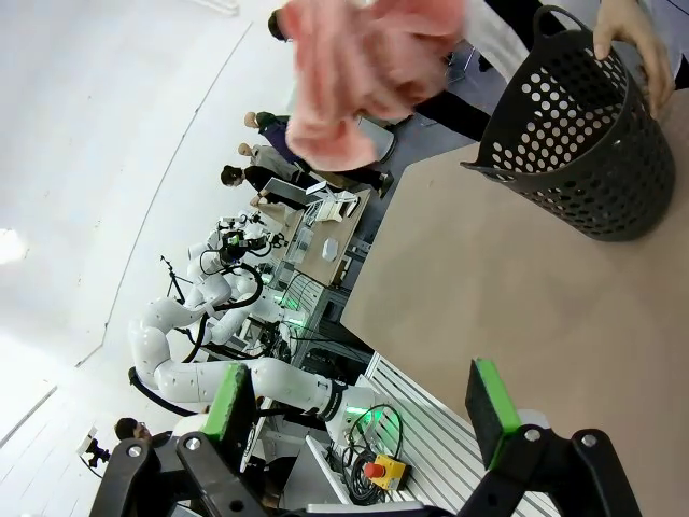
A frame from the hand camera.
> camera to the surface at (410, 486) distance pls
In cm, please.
roughly 81.8 centimeters
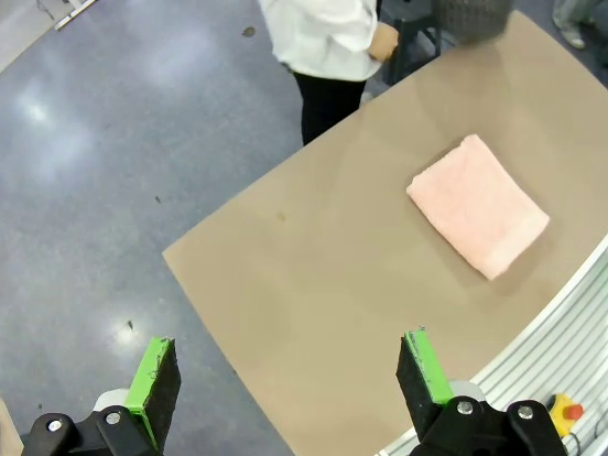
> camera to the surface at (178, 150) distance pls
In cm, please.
roughly 194.6 centimeters
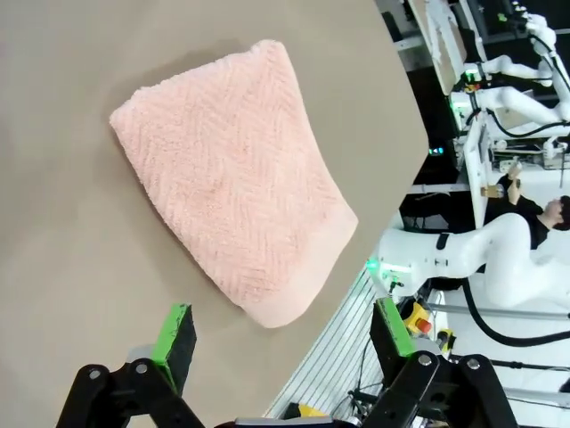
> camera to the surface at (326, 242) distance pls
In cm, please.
roughly 35.2 centimeters
